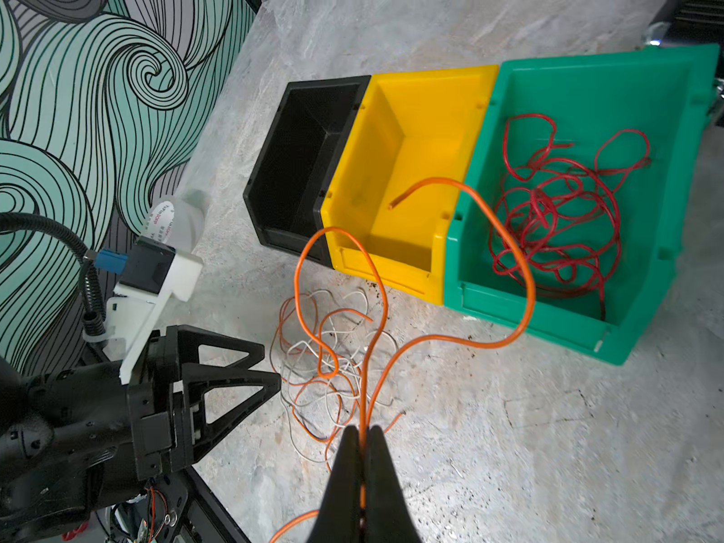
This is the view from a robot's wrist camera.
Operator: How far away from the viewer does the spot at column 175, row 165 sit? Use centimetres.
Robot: 62.5 cm
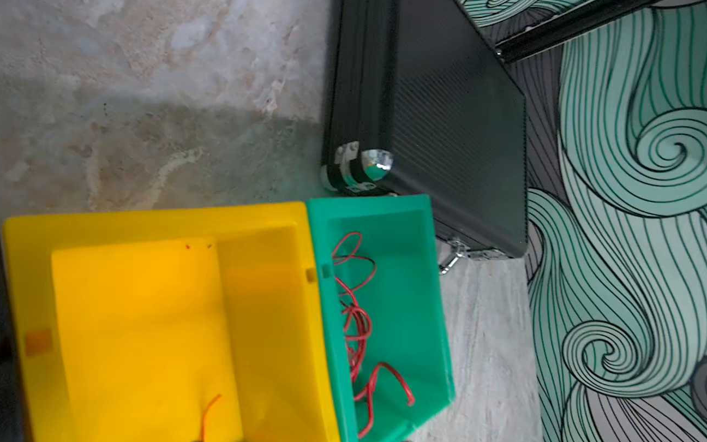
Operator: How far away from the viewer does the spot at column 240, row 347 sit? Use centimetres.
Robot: 21.1 cm
